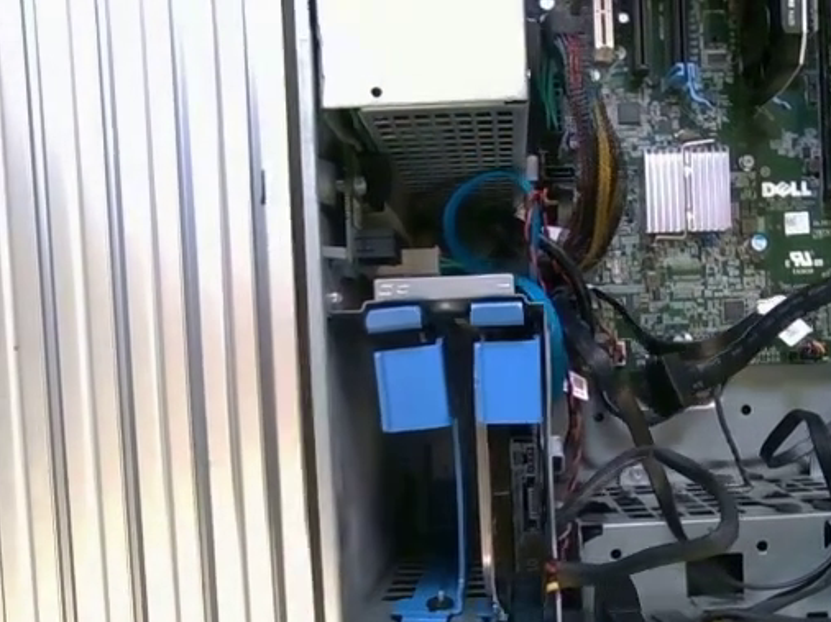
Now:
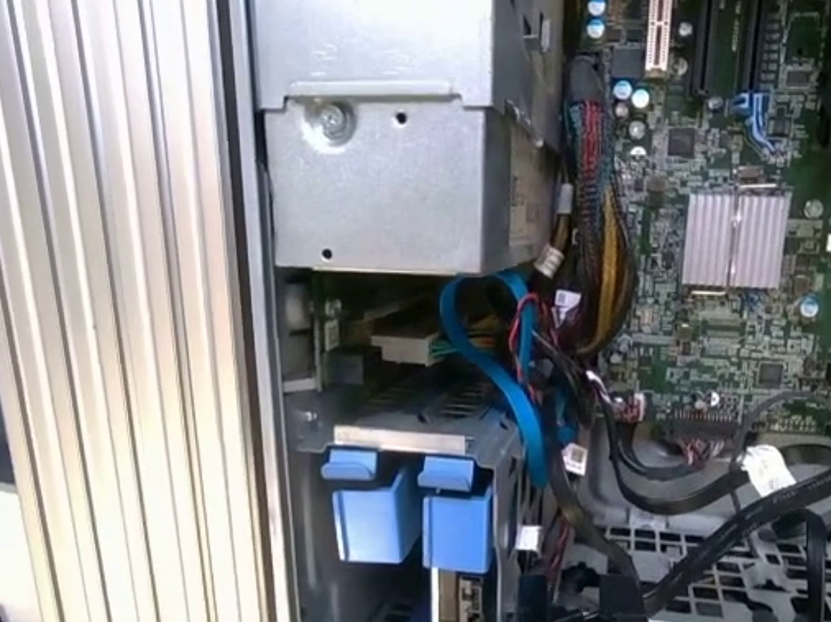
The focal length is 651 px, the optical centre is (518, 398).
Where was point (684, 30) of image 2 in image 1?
[622, 18]
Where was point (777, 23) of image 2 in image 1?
[694, 17]
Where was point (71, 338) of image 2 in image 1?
out of view
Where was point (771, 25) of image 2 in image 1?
[690, 18]
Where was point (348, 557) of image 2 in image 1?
[391, 427]
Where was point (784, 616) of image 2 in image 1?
[802, 506]
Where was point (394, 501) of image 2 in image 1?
[440, 356]
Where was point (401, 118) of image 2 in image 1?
out of view
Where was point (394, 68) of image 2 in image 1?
out of view
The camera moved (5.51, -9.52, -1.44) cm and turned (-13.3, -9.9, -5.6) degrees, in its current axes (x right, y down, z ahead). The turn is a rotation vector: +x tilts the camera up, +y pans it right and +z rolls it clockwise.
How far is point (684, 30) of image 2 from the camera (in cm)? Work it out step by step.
Match in image 1: (622, 18)
Lens distortion: small
With the camera's turn undone = (622, 18) rotated by (13.3, 9.9, 5.6) degrees = (831, -230)
Disparity in y = -230 - 30 = -260 px
Pixels from centre = -230 - 398 = -628 px
Depth = (focal length × move down - pixels from centre × move ahead) / disparity = (651 × (-9.52) - (-628) × (-1.44)) / (-260) = (-6197.52 - 904.32) / (-260) = -7101.84 / (-260) = 27.3 cm
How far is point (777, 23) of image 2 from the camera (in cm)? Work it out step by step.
Match in image 1: (694, 17)
Lens distortion: small
With the camera's turn undone = (694, 17) rotated by (13.3, 9.9, 5.6) degrees = (930, -235)
Disparity in y = -235 - 23 = -258 px
Pixels from centre = -235 - 398 = -633 px
Depth = (focal length × move down - pixels from centre × move ahead) / disparity = (651 × (-9.52) - (-633) × (-1.44)) / (-258) = (-6197.52 - 911.52) / (-258) = -7109.04 / (-258) = 27.6 cm
